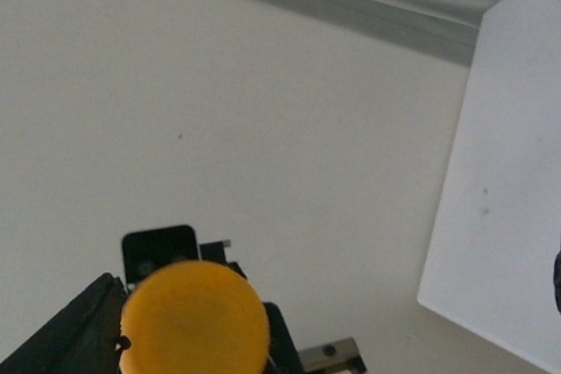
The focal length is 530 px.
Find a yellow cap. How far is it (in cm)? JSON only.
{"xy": [194, 319], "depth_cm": 12.7}
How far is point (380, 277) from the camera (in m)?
0.853
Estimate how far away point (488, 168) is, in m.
0.734
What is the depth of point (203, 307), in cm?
12.9
